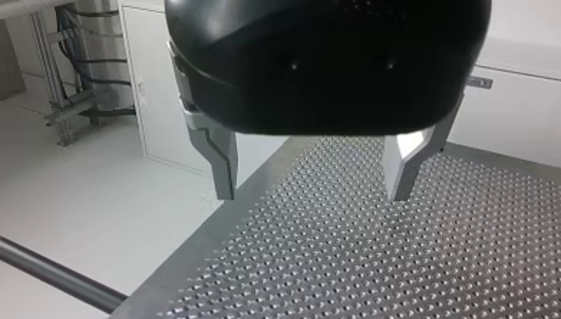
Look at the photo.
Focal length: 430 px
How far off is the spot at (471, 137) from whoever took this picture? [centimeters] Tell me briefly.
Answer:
133.0 cm or so.
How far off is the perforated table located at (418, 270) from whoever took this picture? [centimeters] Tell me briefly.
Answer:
58.5 cm or so.
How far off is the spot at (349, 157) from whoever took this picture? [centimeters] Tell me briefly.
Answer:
83.2 cm or so.
